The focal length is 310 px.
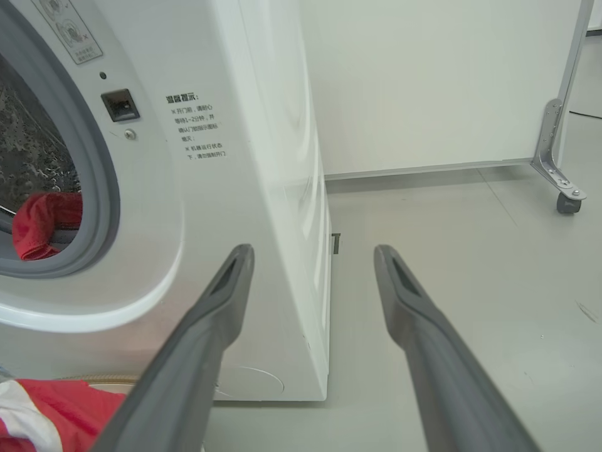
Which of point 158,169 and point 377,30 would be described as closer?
point 158,169

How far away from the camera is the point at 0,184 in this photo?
1.422 feet

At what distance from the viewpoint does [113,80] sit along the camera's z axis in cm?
20.8

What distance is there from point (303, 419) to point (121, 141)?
0.433 meters

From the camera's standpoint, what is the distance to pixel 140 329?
1.172 feet

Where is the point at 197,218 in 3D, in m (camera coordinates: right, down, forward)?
(-0.085, -0.006, 0.253)

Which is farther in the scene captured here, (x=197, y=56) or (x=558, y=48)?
(x=558, y=48)

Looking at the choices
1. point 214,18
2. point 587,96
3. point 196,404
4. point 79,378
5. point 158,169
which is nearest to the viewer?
point 196,404

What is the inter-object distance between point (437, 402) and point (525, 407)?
0.504 metres

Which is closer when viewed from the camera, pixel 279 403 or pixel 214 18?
pixel 214 18

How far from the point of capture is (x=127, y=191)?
0.264 metres

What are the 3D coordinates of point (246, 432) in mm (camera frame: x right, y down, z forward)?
(-80, 302, 447)

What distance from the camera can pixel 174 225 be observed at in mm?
279

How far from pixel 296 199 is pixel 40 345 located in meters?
0.396

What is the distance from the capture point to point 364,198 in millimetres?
908

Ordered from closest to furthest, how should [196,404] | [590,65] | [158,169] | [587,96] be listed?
1. [196,404]
2. [158,169]
3. [587,96]
4. [590,65]

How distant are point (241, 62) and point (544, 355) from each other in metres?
0.585

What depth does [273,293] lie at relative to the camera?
11.95 inches

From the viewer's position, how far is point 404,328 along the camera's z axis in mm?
82

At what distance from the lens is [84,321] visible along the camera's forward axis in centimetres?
37.4

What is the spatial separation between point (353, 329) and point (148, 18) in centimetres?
53.2

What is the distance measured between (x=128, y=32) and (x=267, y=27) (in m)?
0.136

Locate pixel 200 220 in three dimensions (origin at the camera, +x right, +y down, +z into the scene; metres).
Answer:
(-0.083, -0.004, 0.254)
